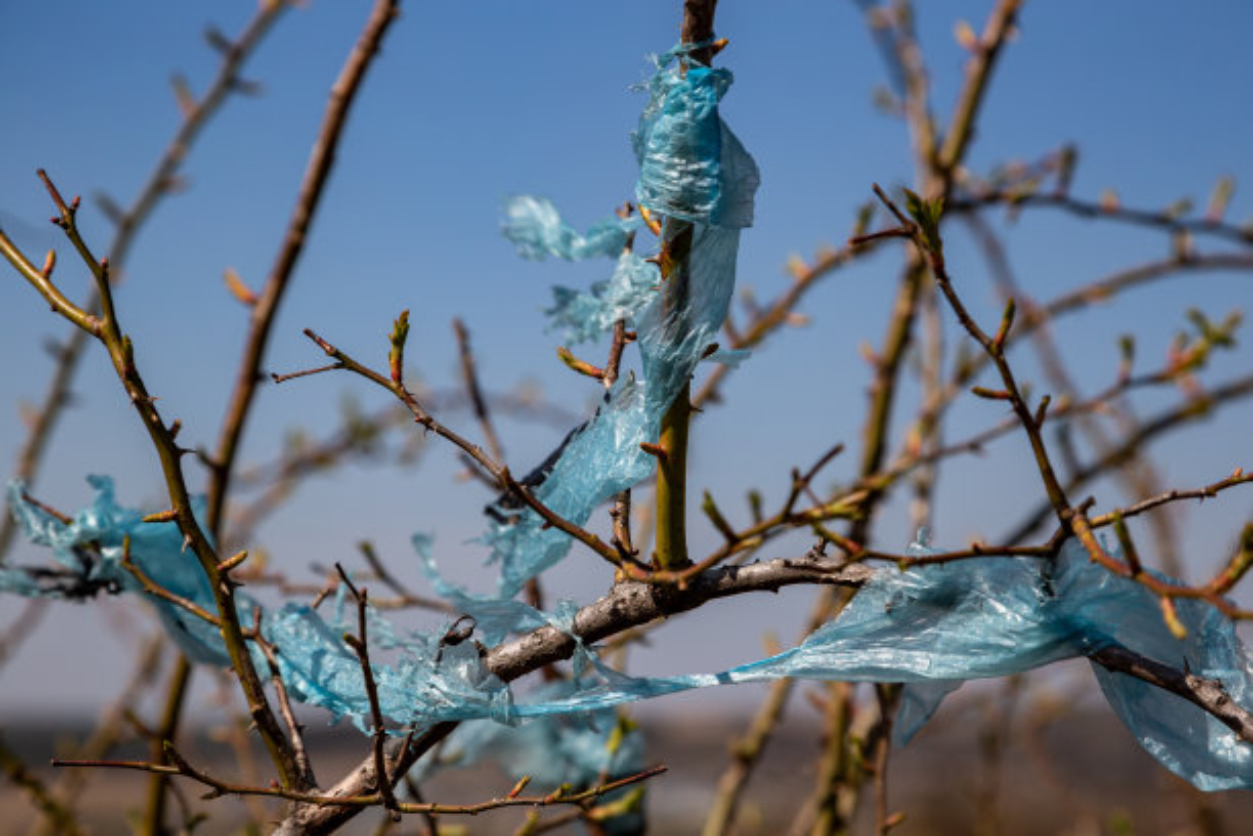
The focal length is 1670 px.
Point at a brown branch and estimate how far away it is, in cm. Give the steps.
Pixel: (175, 488)
Opposite edges: (39, 173), (293, 779)
Span in the image = √((293 - 39)² + (779 - 173)²) = 657 px
Real span ≈ 17.3 cm
Depth = focal length · real span / span in the image = 1670 · 17.3 / 657 = 44.0 cm
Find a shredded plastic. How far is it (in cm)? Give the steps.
Pixel: (666, 326)
Opposite edges: (506, 597), (723, 72)
Span in the image = √((723 - 506)² + (597 - 72)²) = 568 px
Real span ≈ 14.5 cm
Depth = focal length · real span / span in the image = 1670 · 14.5 / 568 = 42.6 cm
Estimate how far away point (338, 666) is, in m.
0.489
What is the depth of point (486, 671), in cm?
43.9
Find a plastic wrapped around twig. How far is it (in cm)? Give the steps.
Pixel: (693, 148)
Opposite edges: (666, 54), (713, 224)
Span in the image = √((713 - 666)² + (224 - 54)²) = 176 px
Real span ≈ 4.4 cm
Depth = focal length · real span / span in the image = 1670 · 4.4 / 176 = 41.8 cm
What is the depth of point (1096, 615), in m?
0.435
